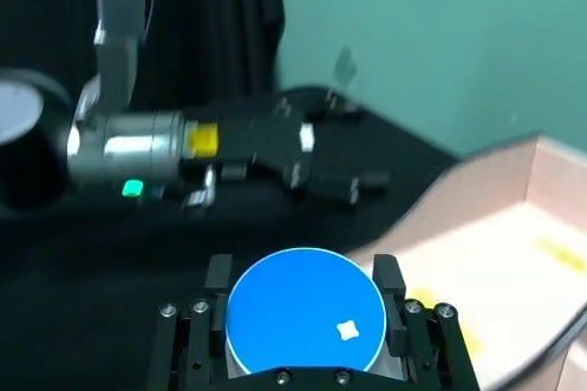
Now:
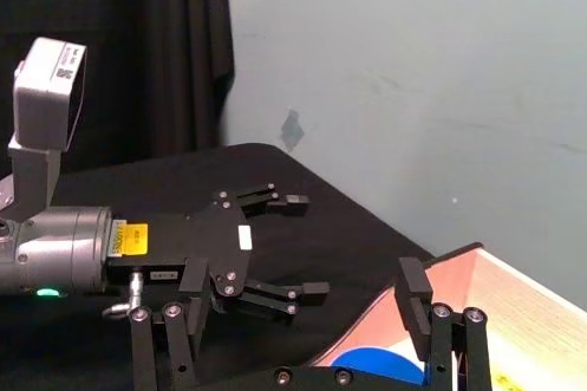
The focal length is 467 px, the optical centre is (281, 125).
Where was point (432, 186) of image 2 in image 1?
[490, 104]
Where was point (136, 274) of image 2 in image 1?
[209, 169]
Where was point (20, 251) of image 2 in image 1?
[107, 147]
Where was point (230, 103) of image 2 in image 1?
[282, 48]
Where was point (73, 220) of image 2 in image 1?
[151, 121]
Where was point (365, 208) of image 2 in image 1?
[422, 136]
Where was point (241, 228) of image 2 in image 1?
[303, 127]
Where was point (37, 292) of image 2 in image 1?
[123, 188]
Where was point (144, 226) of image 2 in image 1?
[214, 126]
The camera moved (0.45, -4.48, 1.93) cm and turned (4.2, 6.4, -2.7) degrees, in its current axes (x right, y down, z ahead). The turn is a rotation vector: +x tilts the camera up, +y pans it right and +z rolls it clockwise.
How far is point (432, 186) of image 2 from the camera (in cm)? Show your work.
Same point in image 1: (490, 104)
Lens distortion: small
With the camera's turn undone = (490, 104) rotated by (-4.2, -6.4, 2.7) degrees = (430, 147)
Parallax in y = 147 - 186 = -39 px
Pixels from centre = 147 - 125 = 22 px
Depth = (focal length * move down - pixels from centre * move ahead) / parallax = (467 * (-4.48) - 22 * 1.93) / (-39) = (-2092.16 - 42.46) / (-39) = -2134.62 / (-39) = 54.7 cm
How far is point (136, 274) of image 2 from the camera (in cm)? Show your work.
Same point in image 1: (209, 169)
Lens distortion: small
With the camera's turn undone = (209, 169) rotated by (-4.2, -6.4, 2.7) degrees = (151, 201)
Parallax in y = 201 - 274 = -73 px
Pixels from centre = 201 - 125 = 76 px
Depth = (focal length * move down - pixels from centre * move ahead) / parallax = (467 * (-4.48) - 76 * 1.93) / (-73) = (-2092.16 - 146.68) / (-73) = -2238.84 / (-73) = 30.7 cm
